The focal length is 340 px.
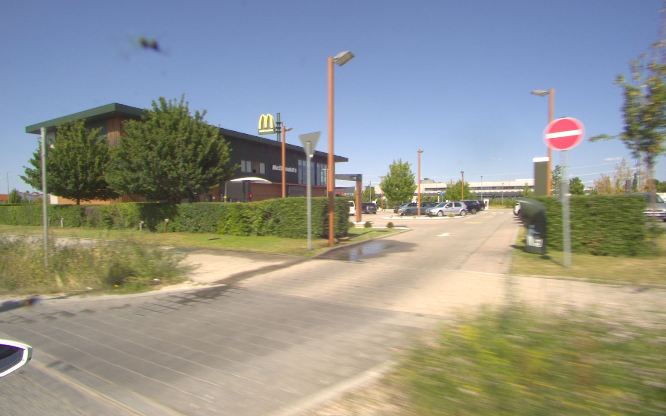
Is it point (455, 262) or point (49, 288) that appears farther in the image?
point (455, 262)

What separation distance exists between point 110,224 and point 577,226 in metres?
22.4

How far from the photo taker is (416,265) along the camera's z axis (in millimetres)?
7726

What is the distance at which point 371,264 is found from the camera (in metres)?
7.93

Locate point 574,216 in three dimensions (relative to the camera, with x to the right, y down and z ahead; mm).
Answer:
(6212, 57, 8772)

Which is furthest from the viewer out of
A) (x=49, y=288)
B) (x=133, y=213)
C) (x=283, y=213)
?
(x=133, y=213)

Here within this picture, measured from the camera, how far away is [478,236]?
1371cm

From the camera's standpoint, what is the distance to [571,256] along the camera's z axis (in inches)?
325

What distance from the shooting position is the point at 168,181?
15516 millimetres

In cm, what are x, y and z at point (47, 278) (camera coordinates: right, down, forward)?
(-565, 122, 671)

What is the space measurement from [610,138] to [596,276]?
4.21 metres

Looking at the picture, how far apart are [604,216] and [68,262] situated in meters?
12.2

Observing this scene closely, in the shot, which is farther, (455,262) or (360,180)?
(360,180)

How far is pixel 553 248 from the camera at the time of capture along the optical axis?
29.9 ft

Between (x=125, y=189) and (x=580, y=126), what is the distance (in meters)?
17.0

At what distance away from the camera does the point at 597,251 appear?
8.54 metres

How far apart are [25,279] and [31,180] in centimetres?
1949

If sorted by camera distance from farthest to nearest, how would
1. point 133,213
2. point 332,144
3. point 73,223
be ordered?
1. point 73,223
2. point 133,213
3. point 332,144

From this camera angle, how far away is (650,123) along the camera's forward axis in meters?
8.27

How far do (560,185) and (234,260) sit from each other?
5274 cm

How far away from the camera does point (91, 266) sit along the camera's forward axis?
22.7ft

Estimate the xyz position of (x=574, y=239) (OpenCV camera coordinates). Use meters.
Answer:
(6.25, 0.62, 8.84)

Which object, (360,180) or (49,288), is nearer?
(49,288)
